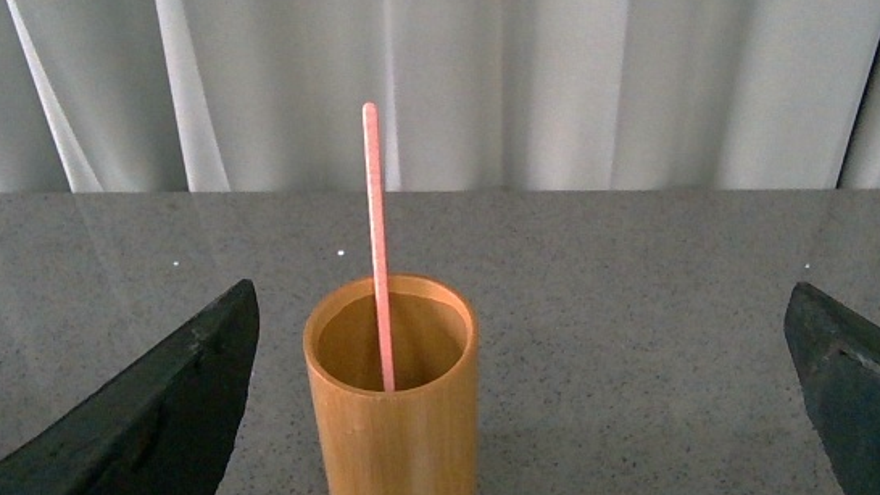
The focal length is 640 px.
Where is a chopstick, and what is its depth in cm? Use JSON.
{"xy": [377, 245], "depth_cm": 32.6}
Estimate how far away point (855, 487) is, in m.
0.085
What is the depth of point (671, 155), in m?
0.638
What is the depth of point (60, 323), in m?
0.494
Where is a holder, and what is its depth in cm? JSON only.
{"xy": [394, 407], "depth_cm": 27.0}
